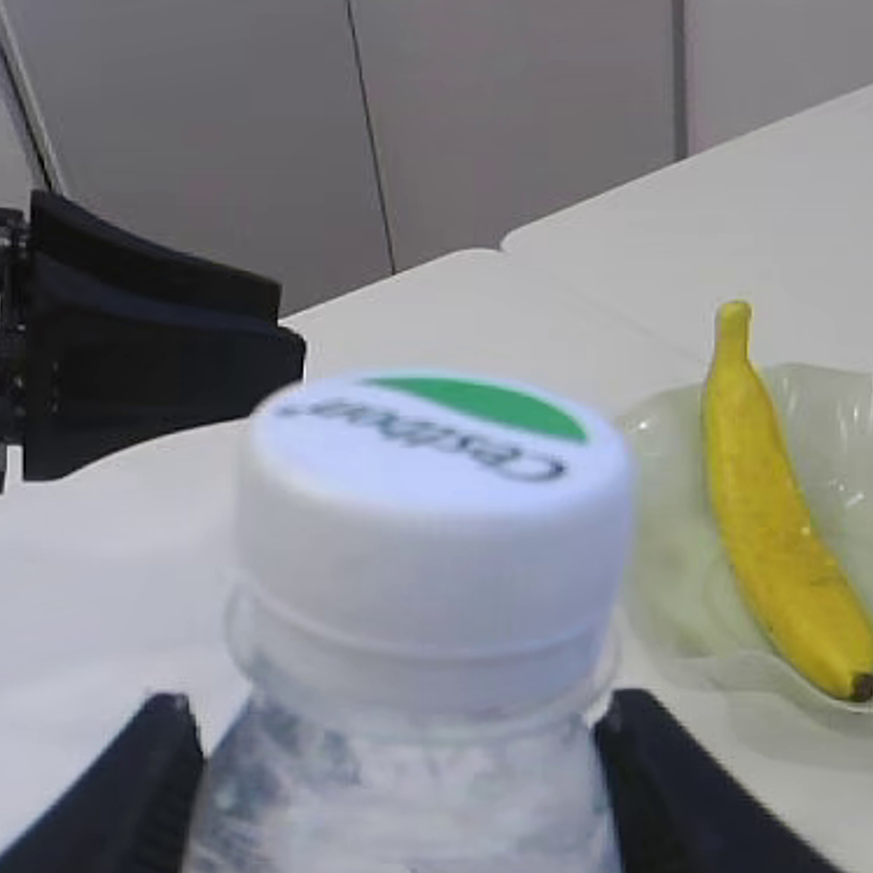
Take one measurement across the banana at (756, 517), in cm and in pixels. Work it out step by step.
True span: about 4.0 cm
Edges: (721, 531), (804, 499)
Apparent span = sqrt((804 - 721)^2 + (531 - 499)^2) = 89 px
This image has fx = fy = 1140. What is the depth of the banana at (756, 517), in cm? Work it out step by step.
Depth = focal length * true span / apparent span = 1140 * 4.0 / 89 = 51.2 cm
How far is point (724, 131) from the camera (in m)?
1.587
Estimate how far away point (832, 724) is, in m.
0.468
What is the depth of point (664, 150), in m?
1.665
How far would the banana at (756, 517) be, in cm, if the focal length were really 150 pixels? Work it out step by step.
Depth = focal length * true span / apparent span = 150 * 4.0 / 89 = 6.7 cm
